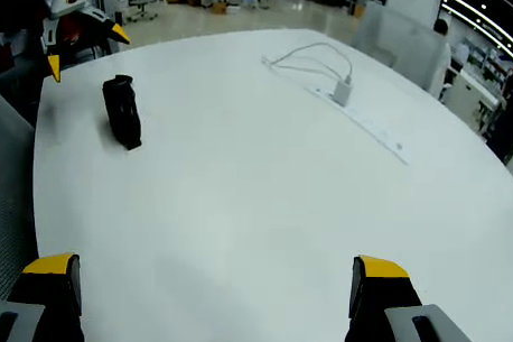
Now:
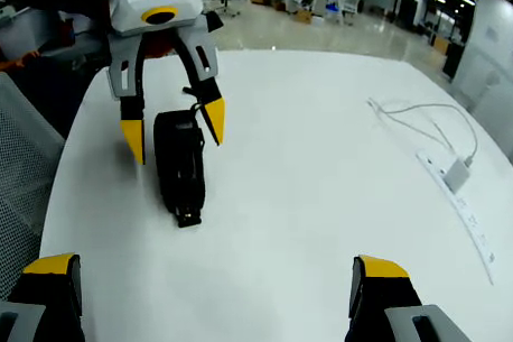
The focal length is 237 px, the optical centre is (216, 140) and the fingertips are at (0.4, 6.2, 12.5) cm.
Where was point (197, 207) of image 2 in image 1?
[140, 138]
